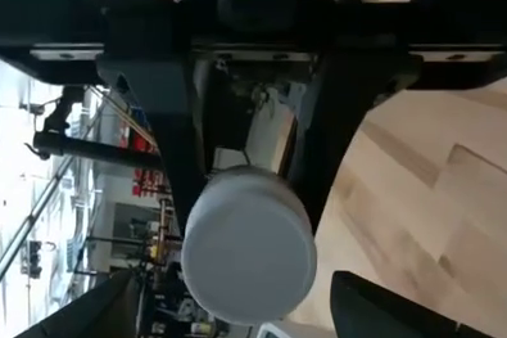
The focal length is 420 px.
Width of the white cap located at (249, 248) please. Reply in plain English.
Around 0.03m across.
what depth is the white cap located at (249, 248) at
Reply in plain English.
0.11m.
